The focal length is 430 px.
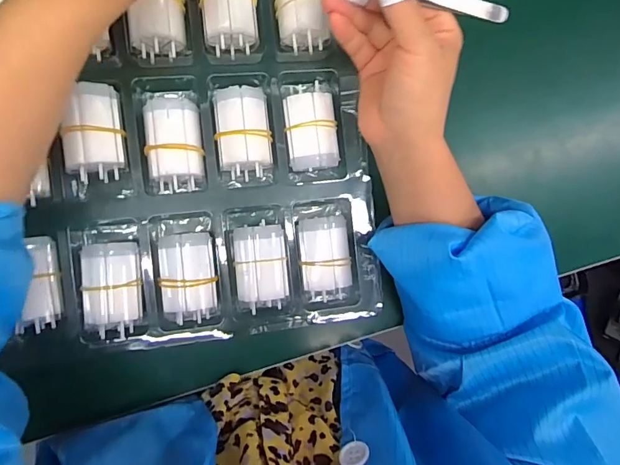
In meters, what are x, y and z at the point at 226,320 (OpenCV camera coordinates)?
(-0.062, 0.066, 0.320)

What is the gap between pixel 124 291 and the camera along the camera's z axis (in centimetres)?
30.8

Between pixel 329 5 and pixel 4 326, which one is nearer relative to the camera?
pixel 4 326

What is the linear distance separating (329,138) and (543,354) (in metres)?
0.211

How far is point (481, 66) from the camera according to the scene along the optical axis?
64.9 cm

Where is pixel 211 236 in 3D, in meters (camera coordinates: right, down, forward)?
(-0.073, 0.003, 0.317)

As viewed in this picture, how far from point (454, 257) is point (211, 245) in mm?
170

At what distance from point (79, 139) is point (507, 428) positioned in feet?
1.107

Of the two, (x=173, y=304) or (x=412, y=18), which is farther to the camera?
(x=173, y=304)

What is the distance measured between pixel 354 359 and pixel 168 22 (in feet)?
0.982

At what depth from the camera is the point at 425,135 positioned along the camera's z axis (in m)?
0.274

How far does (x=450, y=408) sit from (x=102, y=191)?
12.09 inches

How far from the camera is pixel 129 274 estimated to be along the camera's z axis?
302 mm

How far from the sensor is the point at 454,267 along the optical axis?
27.0cm

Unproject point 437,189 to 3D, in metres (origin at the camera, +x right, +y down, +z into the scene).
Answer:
(0.086, -0.029, 0.288)

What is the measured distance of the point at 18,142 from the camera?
0.216 m

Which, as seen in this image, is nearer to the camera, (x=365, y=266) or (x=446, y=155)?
(x=446, y=155)

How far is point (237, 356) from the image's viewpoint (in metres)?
0.346

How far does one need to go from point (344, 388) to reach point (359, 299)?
69mm

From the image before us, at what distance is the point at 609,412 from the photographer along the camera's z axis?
0.895 ft

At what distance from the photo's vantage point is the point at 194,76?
33.8 cm

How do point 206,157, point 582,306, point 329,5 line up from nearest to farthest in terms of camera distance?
point 329,5 → point 206,157 → point 582,306

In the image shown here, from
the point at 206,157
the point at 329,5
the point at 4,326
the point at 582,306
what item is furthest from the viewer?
the point at 582,306
